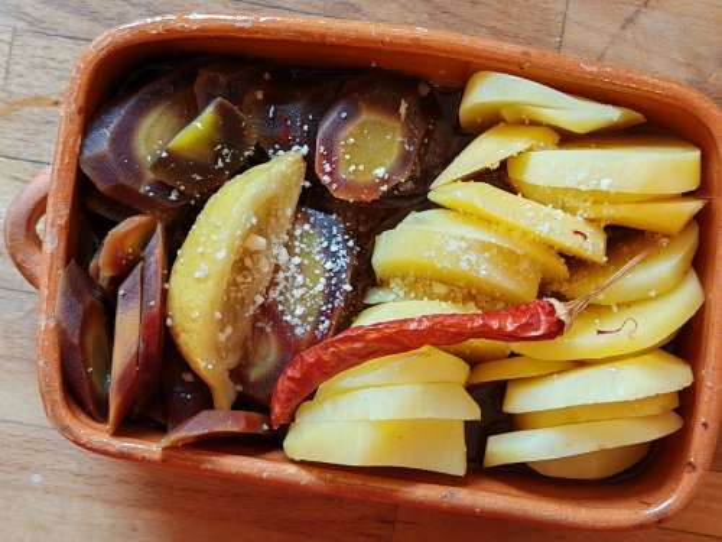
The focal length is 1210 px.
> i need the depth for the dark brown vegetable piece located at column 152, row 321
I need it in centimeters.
40.3 centimeters, roughly.
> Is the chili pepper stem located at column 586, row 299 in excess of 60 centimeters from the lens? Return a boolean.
False
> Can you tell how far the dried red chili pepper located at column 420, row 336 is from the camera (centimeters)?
Approximately 39.5 centimeters.
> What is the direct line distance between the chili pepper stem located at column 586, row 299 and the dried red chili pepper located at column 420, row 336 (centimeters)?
Approximately 5.7 centimeters.
